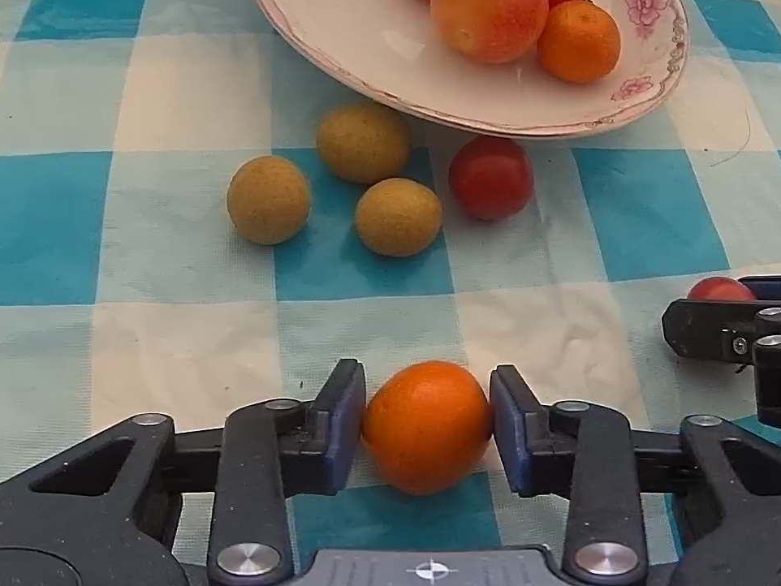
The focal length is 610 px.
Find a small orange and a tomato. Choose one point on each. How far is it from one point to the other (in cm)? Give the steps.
Small orange: pixel (425, 428), depth ~ 13.3 cm
Tomato: pixel (489, 172), depth ~ 19.0 cm
Offset in the image plane ~ 6.7 cm
Depth offset = 19.0 - 13.3 = 5.7 cm
Total distance = sqrt(offset in the image plane**2 + depth offset**2) = sqrt(6.7**2 + 5.7**2) = 8.8 cm
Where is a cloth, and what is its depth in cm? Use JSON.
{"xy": [19, 124], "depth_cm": 18.2}
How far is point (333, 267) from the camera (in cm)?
18.7
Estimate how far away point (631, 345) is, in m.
0.194
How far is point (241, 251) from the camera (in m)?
0.182
